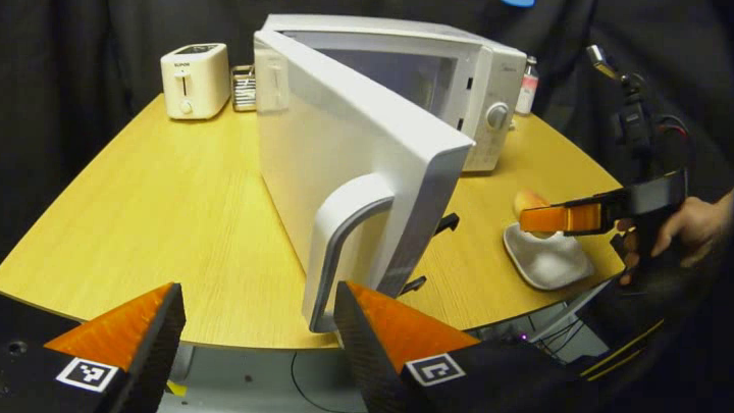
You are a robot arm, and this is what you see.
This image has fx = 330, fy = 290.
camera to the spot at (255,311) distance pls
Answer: approx. 29 centimetres
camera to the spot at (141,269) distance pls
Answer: approx. 29 centimetres
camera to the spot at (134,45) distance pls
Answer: approx. 62 centimetres
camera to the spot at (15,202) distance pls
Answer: approx. 34 centimetres
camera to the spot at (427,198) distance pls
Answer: approx. 14 centimetres
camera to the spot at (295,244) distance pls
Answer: approx. 34 centimetres
